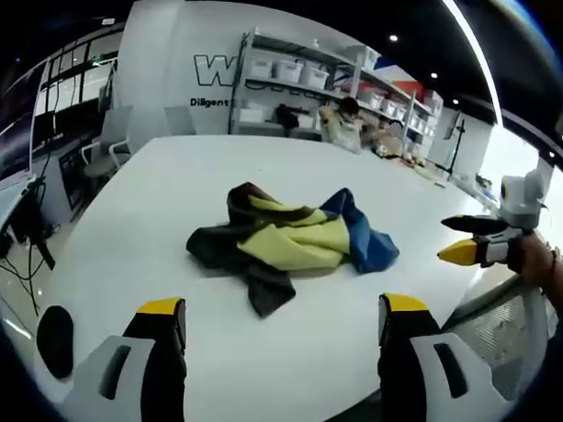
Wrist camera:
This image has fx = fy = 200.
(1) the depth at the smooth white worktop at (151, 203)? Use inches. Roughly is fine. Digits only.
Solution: 14
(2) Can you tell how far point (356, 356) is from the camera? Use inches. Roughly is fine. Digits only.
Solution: 6
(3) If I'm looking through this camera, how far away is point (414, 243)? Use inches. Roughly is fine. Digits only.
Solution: 15
